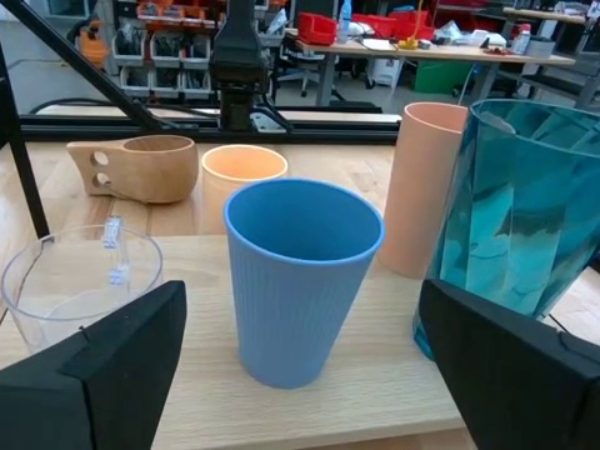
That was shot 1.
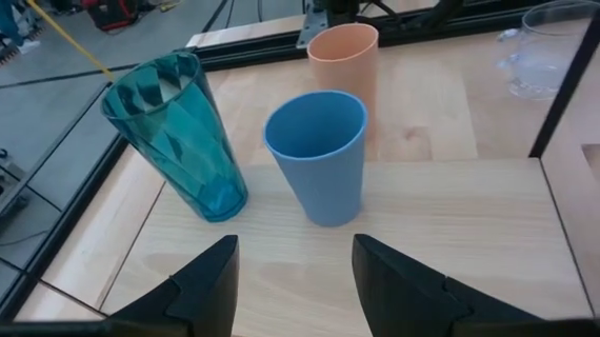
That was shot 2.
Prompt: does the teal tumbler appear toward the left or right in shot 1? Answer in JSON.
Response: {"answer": "right"}

